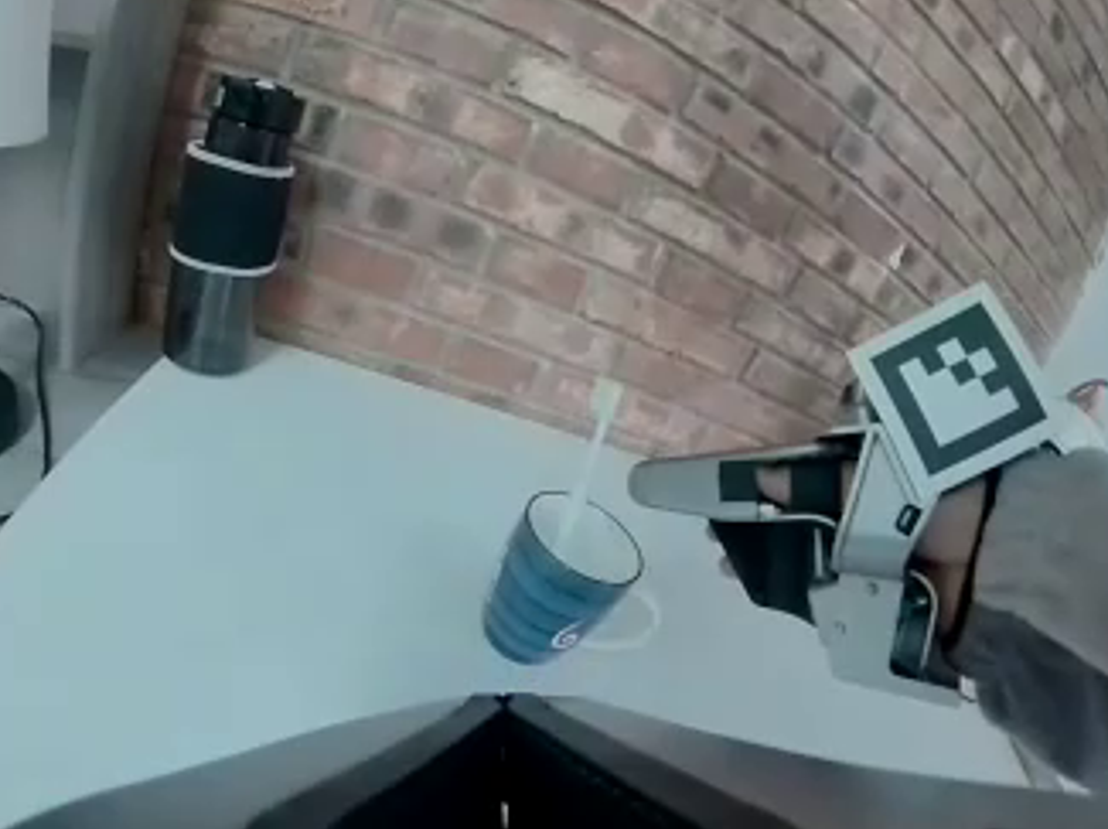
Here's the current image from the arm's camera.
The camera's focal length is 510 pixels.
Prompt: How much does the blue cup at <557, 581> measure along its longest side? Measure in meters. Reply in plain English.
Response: The longest measurement of the blue cup at <557, 581> is around 0.11 meters.

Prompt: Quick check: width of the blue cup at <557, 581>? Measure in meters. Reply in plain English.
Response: A grasp on the blue cup at <557, 581> requires a jaw opening of about 0.06 meters.

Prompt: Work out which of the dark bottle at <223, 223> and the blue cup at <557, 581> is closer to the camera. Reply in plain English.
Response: Between the dark bottle at <223, 223> and the blue cup at <557, 581>, the lens is nearest to the blue cup.

